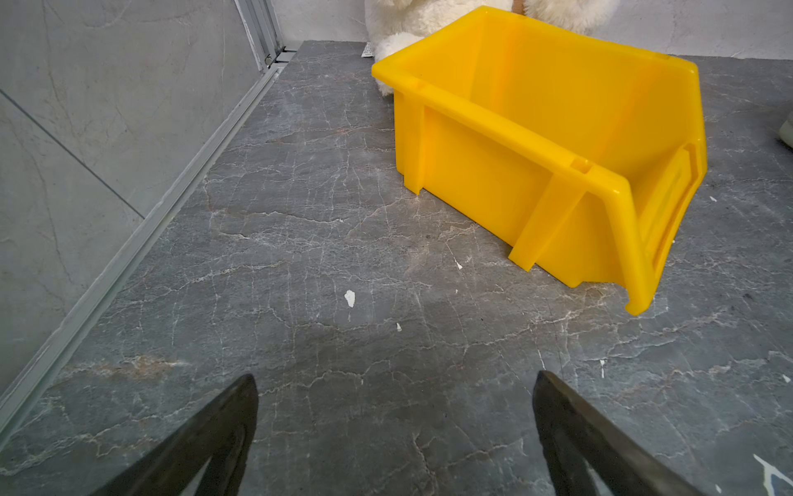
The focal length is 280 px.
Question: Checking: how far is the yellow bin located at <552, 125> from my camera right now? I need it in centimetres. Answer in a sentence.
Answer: Relative to the camera, the yellow bin located at <552, 125> sits at a depth of 21.3 centimetres.

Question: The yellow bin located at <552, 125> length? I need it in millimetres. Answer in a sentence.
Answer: The real-world length of the yellow bin located at <552, 125> comes to approximately 194 millimetres.

